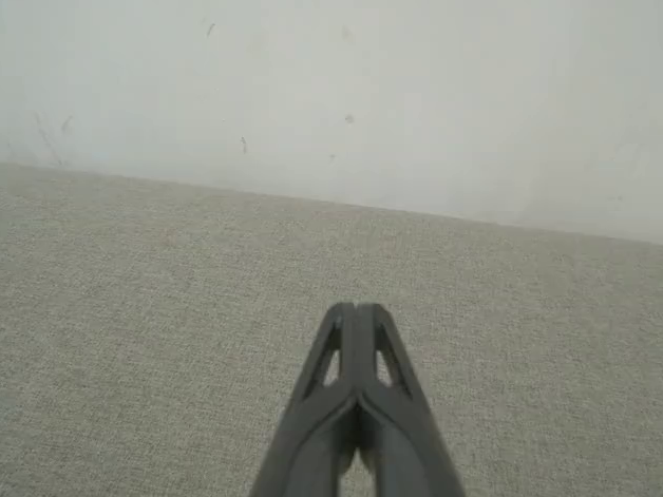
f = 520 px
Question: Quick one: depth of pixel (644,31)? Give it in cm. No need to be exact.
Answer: The depth is 47 cm.

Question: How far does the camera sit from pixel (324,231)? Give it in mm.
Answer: Pixel (324,231) sits about 441 mm away.

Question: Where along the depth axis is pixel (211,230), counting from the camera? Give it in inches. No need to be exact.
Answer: Roughly 17 in.

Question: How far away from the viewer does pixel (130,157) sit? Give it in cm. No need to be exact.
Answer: 67 cm.

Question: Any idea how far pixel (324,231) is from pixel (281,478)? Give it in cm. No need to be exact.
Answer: Around 38 cm.

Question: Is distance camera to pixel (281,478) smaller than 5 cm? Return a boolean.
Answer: false

